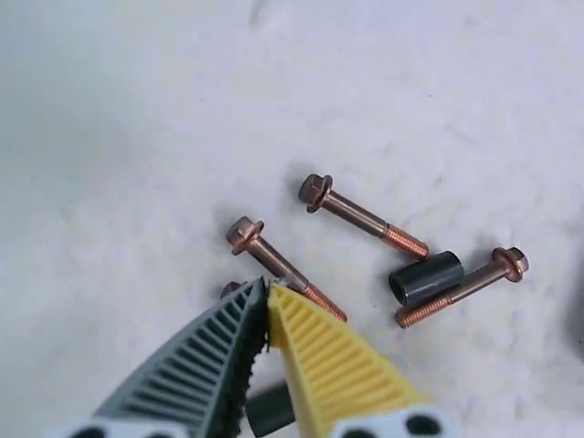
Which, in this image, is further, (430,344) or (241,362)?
(430,344)

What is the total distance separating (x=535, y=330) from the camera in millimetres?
217

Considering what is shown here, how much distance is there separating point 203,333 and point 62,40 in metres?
0.162

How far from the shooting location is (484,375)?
21.5 centimetres

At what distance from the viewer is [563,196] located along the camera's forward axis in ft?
0.712

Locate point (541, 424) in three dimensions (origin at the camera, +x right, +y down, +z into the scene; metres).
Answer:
(0.134, 0.110, 0.223)

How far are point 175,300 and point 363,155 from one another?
0.380ft

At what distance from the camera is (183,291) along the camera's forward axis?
195 millimetres

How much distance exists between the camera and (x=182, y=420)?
0.262 feet

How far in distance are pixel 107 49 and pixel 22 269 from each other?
10.8 centimetres

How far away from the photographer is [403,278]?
201mm

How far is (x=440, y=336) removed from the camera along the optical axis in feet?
0.688

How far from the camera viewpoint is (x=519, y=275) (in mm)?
205

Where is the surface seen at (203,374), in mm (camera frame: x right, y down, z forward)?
(-20, 34, 91)

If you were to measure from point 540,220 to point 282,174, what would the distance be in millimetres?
136

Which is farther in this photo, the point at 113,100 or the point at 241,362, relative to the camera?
the point at 113,100

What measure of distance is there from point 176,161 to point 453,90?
0.143 metres

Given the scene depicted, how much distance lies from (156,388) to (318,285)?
0.122 metres

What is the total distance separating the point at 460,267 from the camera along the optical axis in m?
0.204

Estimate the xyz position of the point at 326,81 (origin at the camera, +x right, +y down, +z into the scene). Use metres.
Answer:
(0.016, -0.069, 0.204)

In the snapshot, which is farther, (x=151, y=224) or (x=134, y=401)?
(x=151, y=224)
